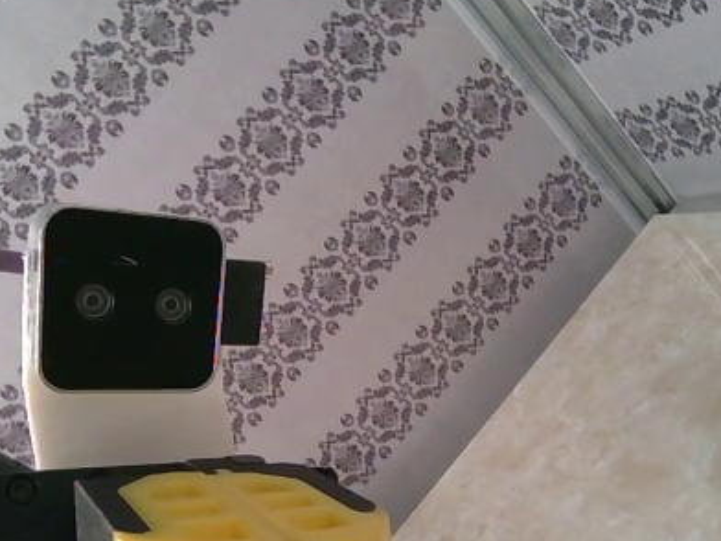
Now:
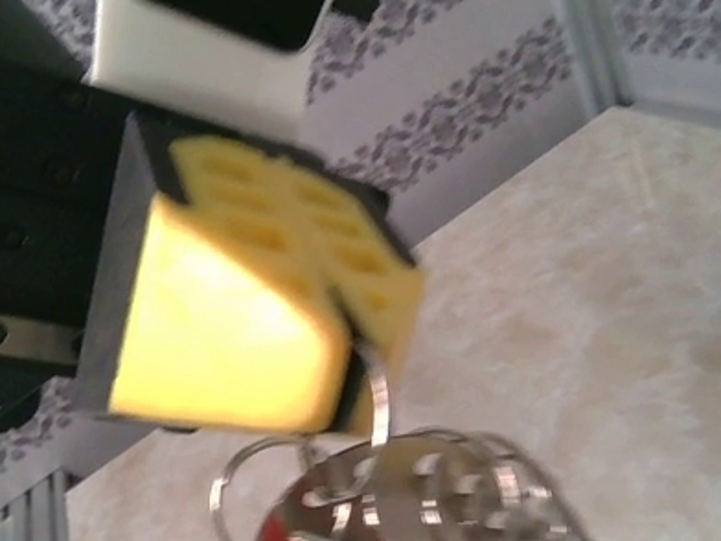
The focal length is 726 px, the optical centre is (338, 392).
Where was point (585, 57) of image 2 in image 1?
[611, 179]
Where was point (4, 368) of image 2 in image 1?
moved
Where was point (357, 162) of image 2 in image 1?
[421, 342]
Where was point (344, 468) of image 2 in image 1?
moved
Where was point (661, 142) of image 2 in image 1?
[717, 237]
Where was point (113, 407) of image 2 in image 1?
moved
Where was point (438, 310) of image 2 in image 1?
[541, 468]
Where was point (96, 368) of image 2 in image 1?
moved
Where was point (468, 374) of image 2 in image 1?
[591, 533]
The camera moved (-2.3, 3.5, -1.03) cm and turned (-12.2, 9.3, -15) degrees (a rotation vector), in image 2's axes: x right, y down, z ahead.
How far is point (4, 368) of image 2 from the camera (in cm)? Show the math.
In image 1: it moved, so can't triangulate
Depth ~ 16.6 cm
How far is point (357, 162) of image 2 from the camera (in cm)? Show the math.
In image 1: (421, 342)
Lens distortion: small
Corrected for the turn = (421, 342) rotated by (12.2, -9.3, 15) degrees = (336, 193)
Parallax in y = 193 - 162 = 31 px
Pixels from centre = 193 - 392 = -199 px
Depth = (focal length * move down - pixels from centre * move ahead) / parallax = (726 * 3.5 - (-199) * (-1.03)) / 31 = (2541 - 204.97) / 31 = 2336.03 / 31 = 75.4 cm
